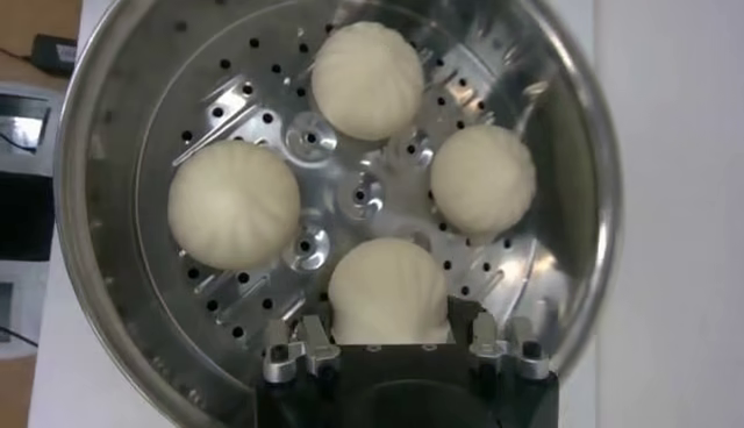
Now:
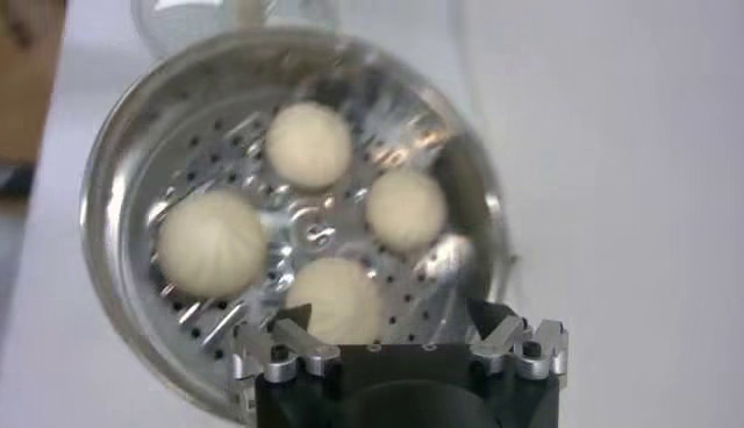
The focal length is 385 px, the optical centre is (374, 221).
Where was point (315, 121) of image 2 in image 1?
[375, 51]
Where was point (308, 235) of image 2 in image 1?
[354, 201]
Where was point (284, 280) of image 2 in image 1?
[317, 257]
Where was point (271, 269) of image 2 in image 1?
[305, 238]
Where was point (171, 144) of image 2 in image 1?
[194, 70]
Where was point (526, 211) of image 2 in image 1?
[636, 173]
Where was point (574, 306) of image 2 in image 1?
[669, 296]
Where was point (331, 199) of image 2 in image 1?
[389, 155]
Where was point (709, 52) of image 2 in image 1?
out of view
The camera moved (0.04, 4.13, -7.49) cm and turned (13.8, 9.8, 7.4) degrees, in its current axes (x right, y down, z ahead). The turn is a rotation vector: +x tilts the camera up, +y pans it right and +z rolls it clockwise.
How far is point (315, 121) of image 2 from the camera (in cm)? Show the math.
In image 1: (375, 51)
Lens distortion: small
Without the rotation = (375, 51) rotated by (-13.8, -9.8, -7.4) degrees = (296, 156)
Shift in y = 156 - 121 = 35 px
Pixels from centre = 156 - 221 = -65 px
Depth = (focal length · move down - pixels from centre · move ahead) / shift = (385 · 4.13 - (-65) · (-7.49)) / 35 = (1590.05 - 486.85) / 35 = 1103.2 / 35 = 31.5 cm
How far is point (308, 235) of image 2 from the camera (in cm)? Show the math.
In image 1: (354, 201)
Lens distortion: small
Without the rotation = (354, 201) rotated by (-13.8, -9.8, -7.4) degrees = (289, 303)
Shift in y = 303 - 235 = 68 px
Pixels from centre = 303 - 221 = 82 px
Depth = (focal length · move down - pixels from centre · move ahead) / shift = (385 · 4.13 - 82 · (-7.49)) / 68 = (1590.05 - (-614.18)) / 68 = 2204.23 / 68 = 32.4 cm
